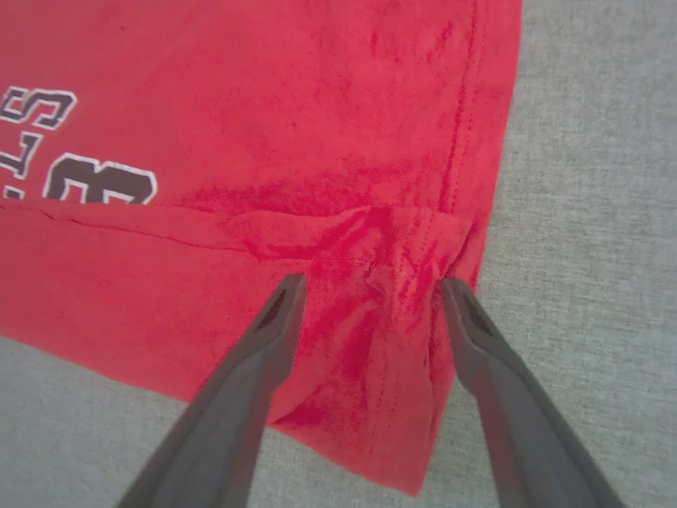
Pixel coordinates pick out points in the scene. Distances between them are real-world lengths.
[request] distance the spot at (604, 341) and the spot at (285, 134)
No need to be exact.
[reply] 14 cm
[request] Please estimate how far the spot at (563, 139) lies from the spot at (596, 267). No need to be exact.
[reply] 5 cm
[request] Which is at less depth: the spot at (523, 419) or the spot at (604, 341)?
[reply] the spot at (523, 419)
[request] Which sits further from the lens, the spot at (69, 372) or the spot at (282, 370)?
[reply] the spot at (69, 372)
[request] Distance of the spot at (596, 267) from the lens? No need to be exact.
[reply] 11 cm
